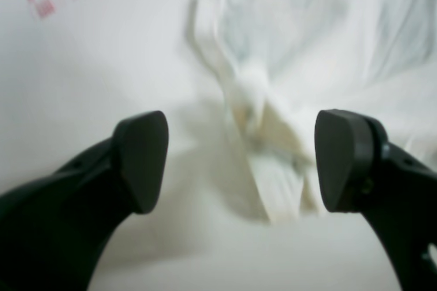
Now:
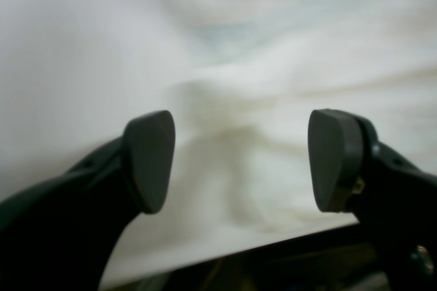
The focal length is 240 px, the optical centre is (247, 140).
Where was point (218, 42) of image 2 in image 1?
[217, 120]
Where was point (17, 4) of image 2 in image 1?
[41, 64]
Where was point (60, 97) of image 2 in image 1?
[62, 149]
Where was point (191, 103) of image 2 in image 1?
[185, 170]
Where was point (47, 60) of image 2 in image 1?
[58, 115]
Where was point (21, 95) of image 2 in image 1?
[25, 143]
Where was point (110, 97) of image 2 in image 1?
hidden
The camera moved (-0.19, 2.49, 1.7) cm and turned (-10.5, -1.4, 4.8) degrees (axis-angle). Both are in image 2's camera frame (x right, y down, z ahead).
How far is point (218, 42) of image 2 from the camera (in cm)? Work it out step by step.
Same point in image 1: (217, 120)
Lens distortion: small
Without the rotation = (217, 120) rotated by (10.5, 1.4, -4.8) degrees = (219, 77)
Disparity in y = 77 - 42 = 35 px
Pixels from centre = 77 - 140 = -63 px
Depth = (focal length × move down - pixels from centre × move ahead) / disparity = (240 × 2.49 - (-63) × 1.7) / 35 = (597.6 - (-107.1)) / 35 = 704.7 / 35 = 20.1 cm
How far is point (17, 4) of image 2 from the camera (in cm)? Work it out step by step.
Same point in image 1: (41, 64)
Lens distortion: too large to triangulate
Depth by eye ≈ 23.7 cm
